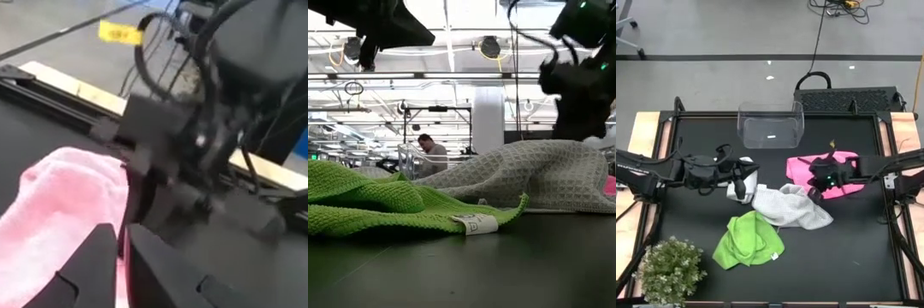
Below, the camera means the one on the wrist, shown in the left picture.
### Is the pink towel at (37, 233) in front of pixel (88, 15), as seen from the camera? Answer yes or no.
yes

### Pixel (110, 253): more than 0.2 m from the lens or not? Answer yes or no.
no

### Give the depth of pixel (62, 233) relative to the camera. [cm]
42.4 cm

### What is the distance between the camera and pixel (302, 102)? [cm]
111.1 cm

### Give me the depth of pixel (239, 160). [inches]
27.6 in

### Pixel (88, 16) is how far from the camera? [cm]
445.1 cm

